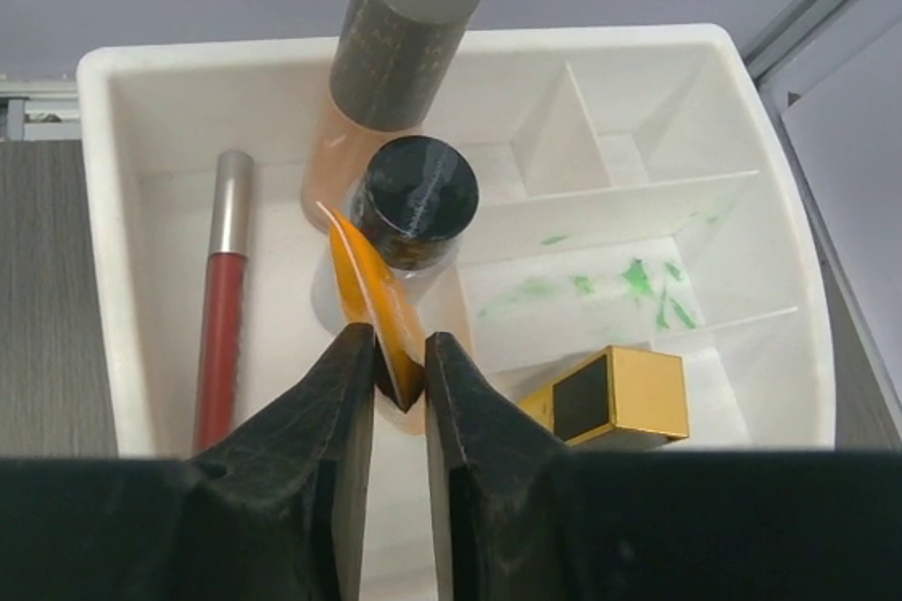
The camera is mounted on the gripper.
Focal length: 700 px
Prompt: What is the depth gap between the gripper fingertips and the red pencil, along the approach direction only?
Response: About 2.7 inches

Prompt: Which direction and how far sideways to align the fingertips with the red pencil?
Response: Left 2.3 inches

